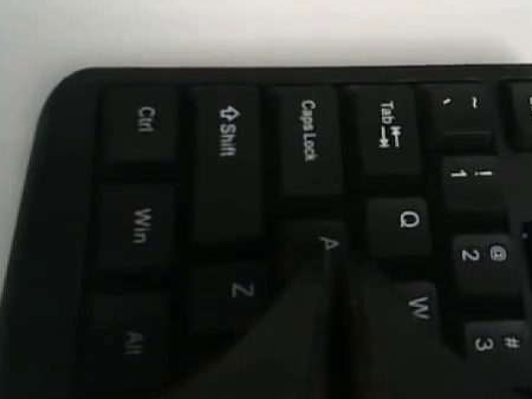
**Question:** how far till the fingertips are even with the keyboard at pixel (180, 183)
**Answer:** 2.0cm

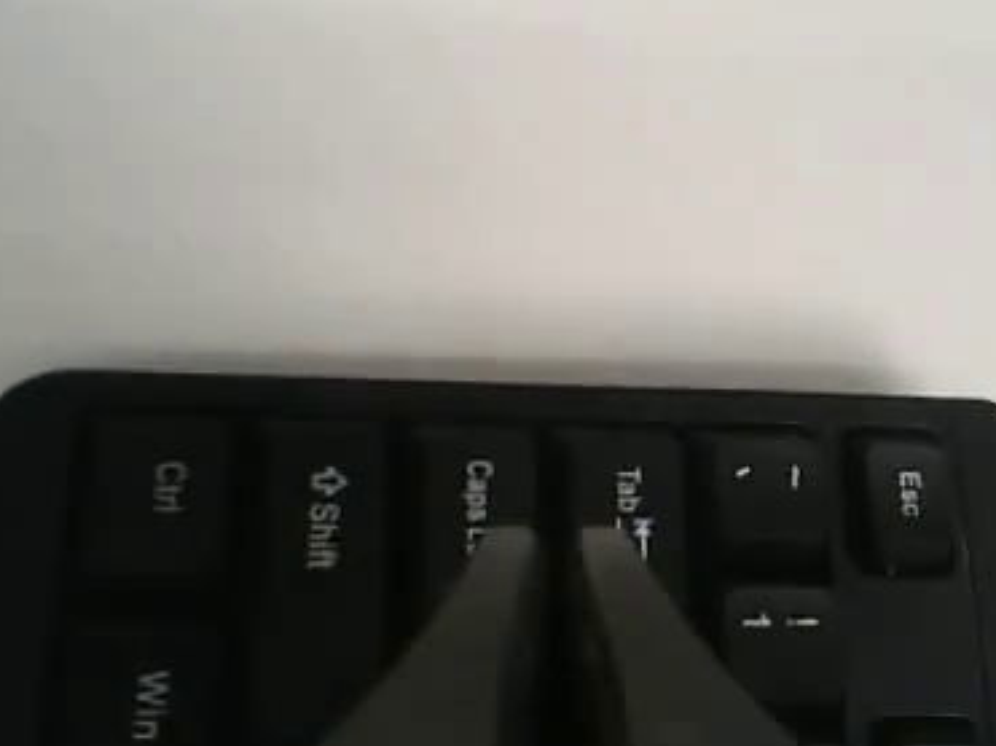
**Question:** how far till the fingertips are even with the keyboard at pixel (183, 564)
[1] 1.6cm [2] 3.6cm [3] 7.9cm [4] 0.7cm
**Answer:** [2]

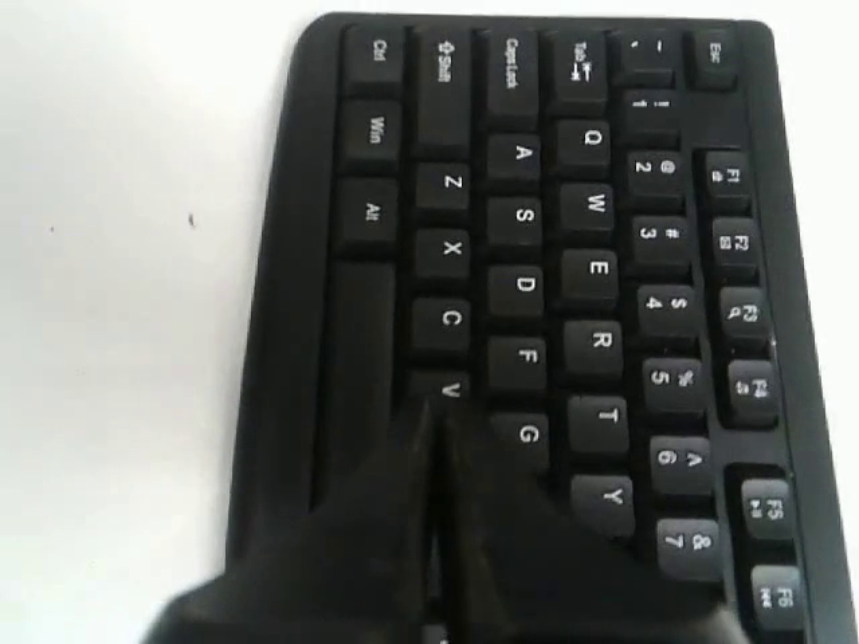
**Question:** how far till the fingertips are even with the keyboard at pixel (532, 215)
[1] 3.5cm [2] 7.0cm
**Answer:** [2]

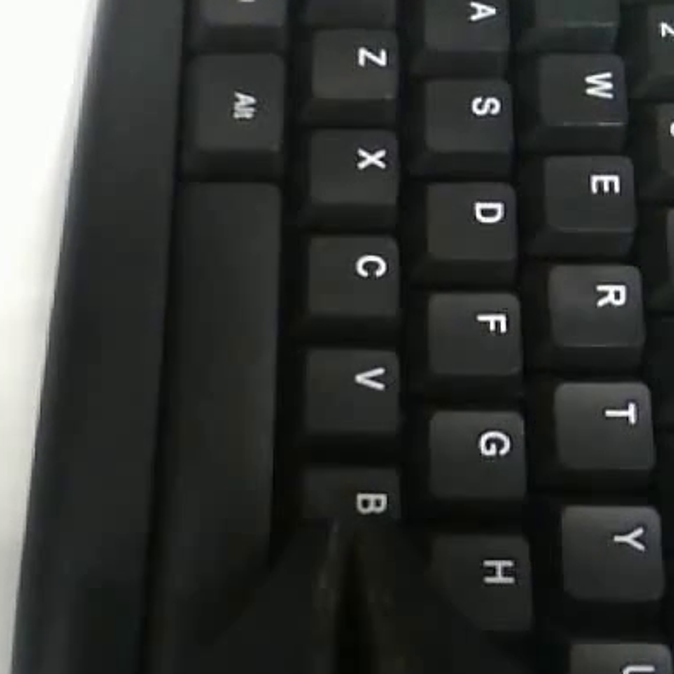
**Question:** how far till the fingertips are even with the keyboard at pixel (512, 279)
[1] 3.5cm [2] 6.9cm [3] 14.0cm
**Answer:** [1]

